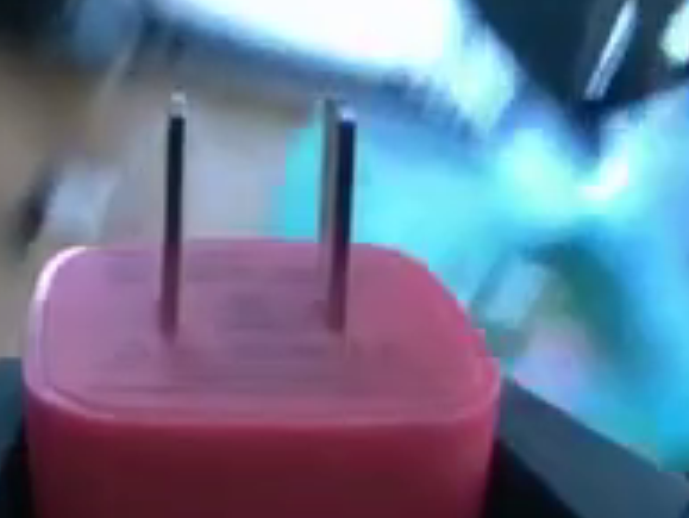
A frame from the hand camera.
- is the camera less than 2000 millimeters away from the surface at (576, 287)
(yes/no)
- Yes.
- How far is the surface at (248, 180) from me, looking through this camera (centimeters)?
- 68.1 centimeters.
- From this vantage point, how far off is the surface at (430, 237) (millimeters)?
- 755 millimeters.
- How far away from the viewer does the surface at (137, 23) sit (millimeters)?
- 713 millimeters.
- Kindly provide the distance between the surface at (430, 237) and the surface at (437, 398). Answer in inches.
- 26.5 inches.
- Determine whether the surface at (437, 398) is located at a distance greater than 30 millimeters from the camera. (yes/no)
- Yes.
